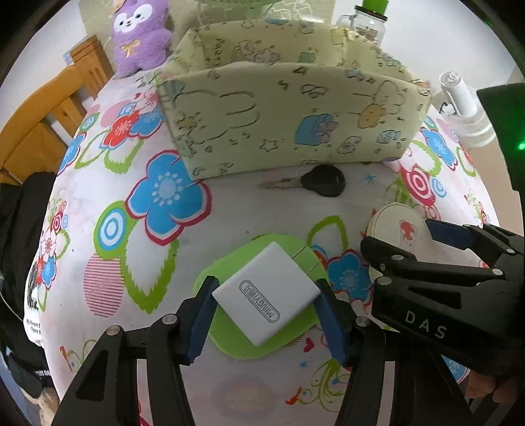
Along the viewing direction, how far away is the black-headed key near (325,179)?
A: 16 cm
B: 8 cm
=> A
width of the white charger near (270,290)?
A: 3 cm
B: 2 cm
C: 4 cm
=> C
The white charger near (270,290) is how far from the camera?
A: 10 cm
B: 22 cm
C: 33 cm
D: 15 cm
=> A
